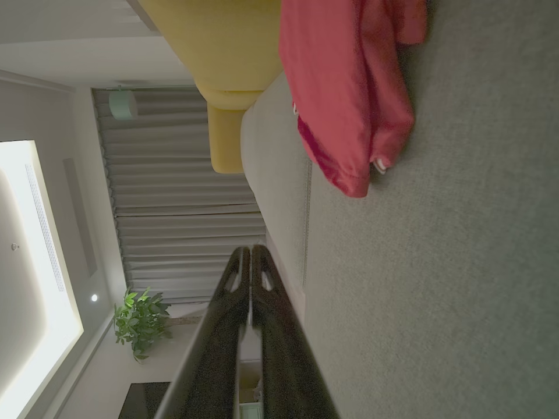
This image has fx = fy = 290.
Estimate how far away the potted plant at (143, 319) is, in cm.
342.9
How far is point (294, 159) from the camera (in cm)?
60.1
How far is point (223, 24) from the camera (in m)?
0.519
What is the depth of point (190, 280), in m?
4.194
